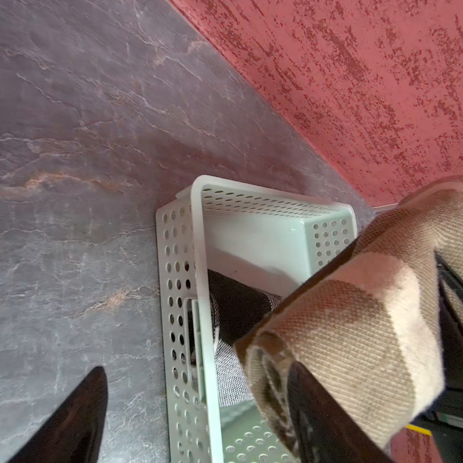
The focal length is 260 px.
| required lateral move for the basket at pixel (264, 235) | right |
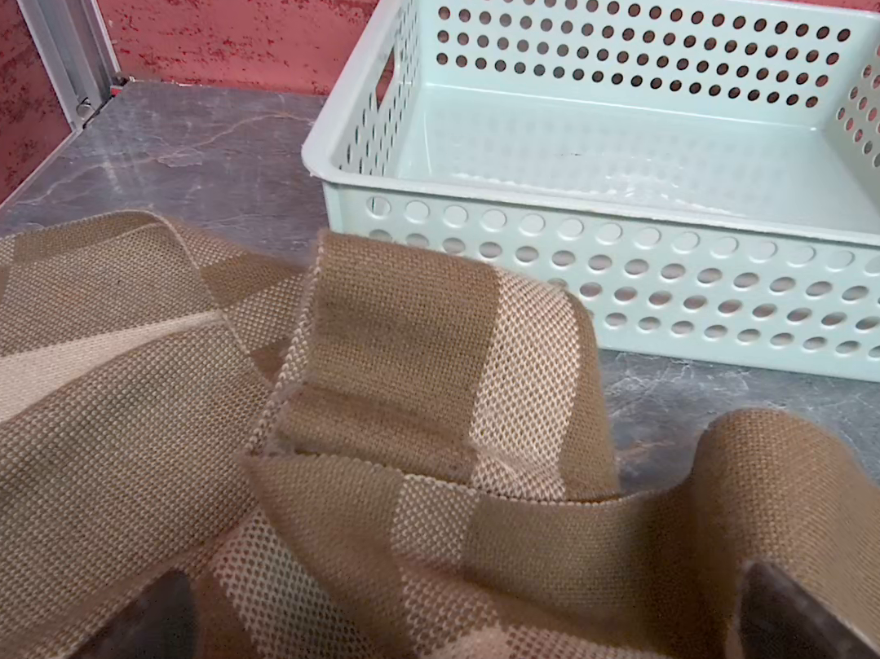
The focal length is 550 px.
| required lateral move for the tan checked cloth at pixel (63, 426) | left |
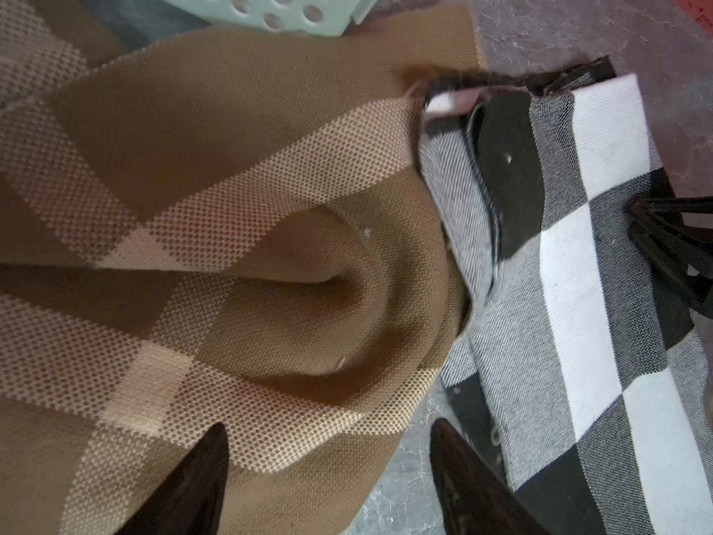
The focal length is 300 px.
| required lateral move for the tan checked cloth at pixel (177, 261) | left |
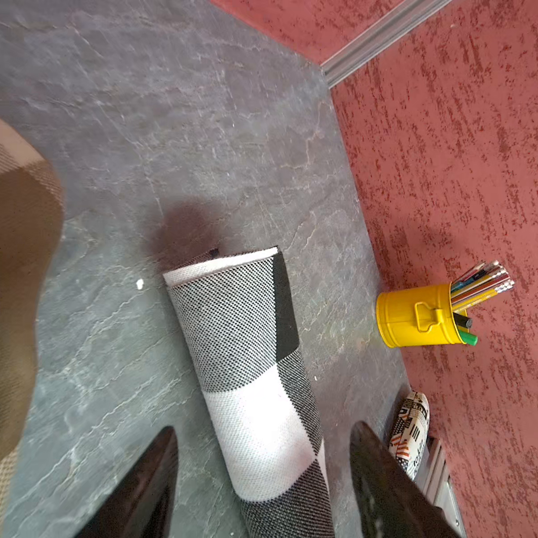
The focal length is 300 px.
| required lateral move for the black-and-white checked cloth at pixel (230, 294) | left |
